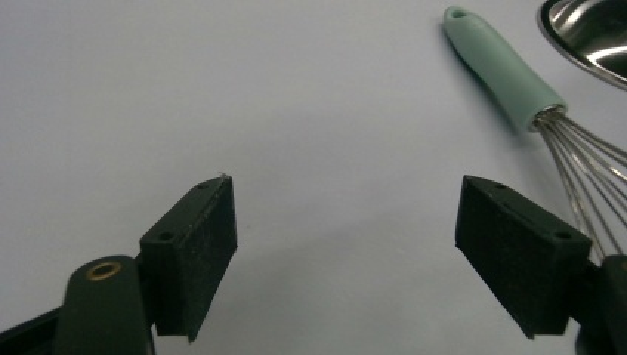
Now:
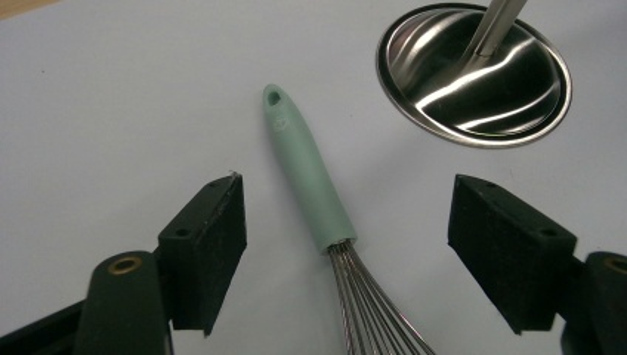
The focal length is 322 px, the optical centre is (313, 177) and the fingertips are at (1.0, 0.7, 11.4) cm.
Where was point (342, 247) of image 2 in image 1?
[547, 117]
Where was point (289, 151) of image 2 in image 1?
[482, 45]
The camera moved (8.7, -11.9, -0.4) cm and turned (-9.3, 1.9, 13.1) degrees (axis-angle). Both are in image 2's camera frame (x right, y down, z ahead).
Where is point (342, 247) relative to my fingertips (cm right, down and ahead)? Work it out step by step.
Same point in image 1: (547, 117)
Lens distortion: small
With the camera's turn undone = (547, 117) rotated by (9.3, -1.9, -13.1) degrees = (518, 10)
Shift in y = 10 - 247 = -237 px
Pixels from centre = 10 - 177 = -167 px
Depth = (focal length * move down - pixels from centre * move ahead) / shift = (322 * (-11.9) - (-167) * (-0.4)) / (-237) = (-3831.8 - 66.8) / (-237) = -3898.6 / (-237) = 16.4 cm
Right of the camera = (x - centre x) * depth / focal length = (342 - 313) * 16.4 / 322 = 1.5 cm
Down from the camera = (y - centre y) * depth / focal length = (247 - 177) * 16.4 / 322 = 3.6 cm
From the fingertips = (right, down, depth) - fingertips = (1.5, 3.6, 16.4) - (1.0, 0.7, 11.4) = (0.5, 2.9, 5.0) cm
Would closing now pinch that exact spot? no
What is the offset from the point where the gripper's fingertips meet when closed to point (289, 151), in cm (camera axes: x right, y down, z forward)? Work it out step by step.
Same point in image 1: (482, 45)
Lens distortion: small
With the camera's turn undone = (482, 45) rotated by (9.3, -1.9, -13.1) degrees = (441, -56)
Shift in y = -56 - 151 = -207 px
Pixels from centre = -56 - 177 = -233 px
Depth = (focal length * move down - pixels from centre * move ahead) / shift = (322 * (-11.9) - (-233) * (-0.4)) / (-207) = (-3831.8 - 93.2) / (-207) = -3925 / (-207) = 19.0 cm
Right of the camera = (x - centre x) * depth / focal length = (289 - 313) * 19.0 / 322 = -1.4 cm
Down from the camera = (y - centre y) * depth / focal length = (151 - 177) * 19.0 / 322 = -1.5 cm
From the fingertips = (right, down, depth) - fingertips = (-1.4, -1.5, 19.0) - (1.0, 0.7, 11.4) = (-2.4, -2.2, 7.6) cm
Would closing now pinch that exact spot? no
